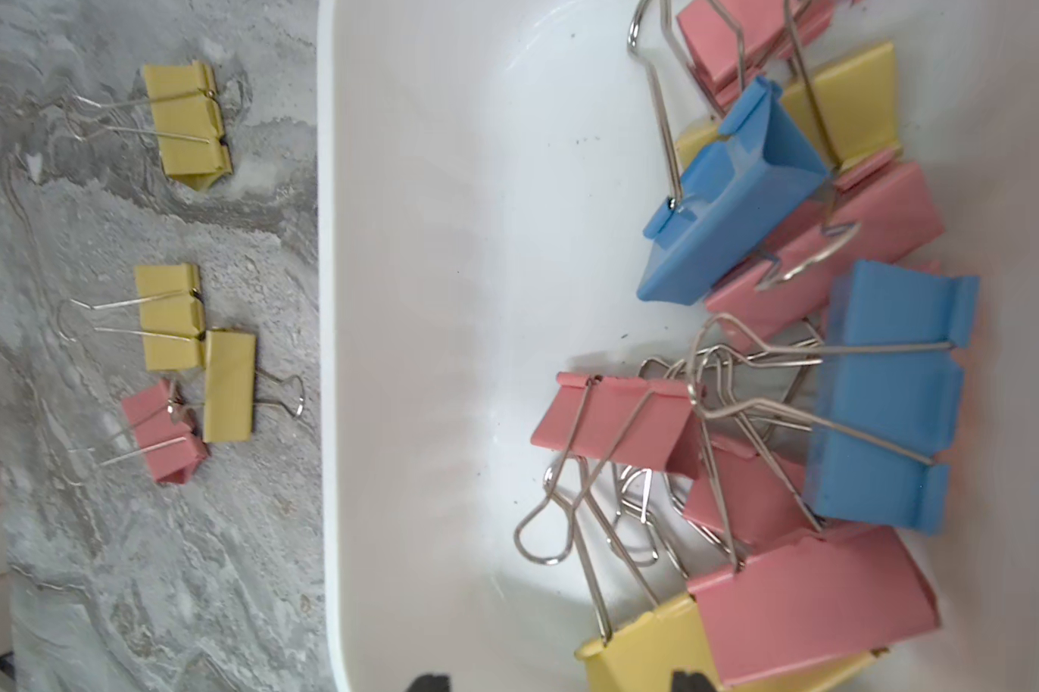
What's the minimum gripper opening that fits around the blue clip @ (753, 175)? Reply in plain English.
Measured across, the blue clip @ (753, 175) comes to 2.7 centimetres.
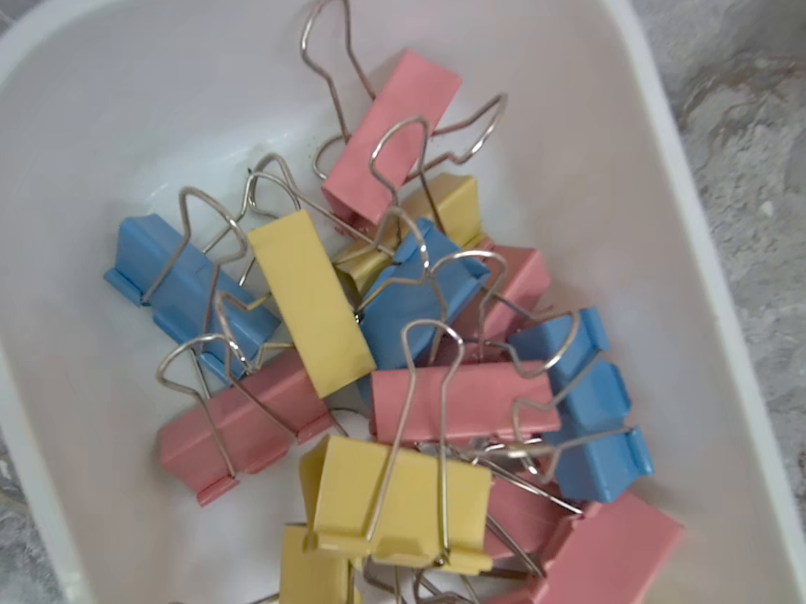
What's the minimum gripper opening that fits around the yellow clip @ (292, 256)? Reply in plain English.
Measured across, the yellow clip @ (292, 256) comes to 1.8 centimetres.
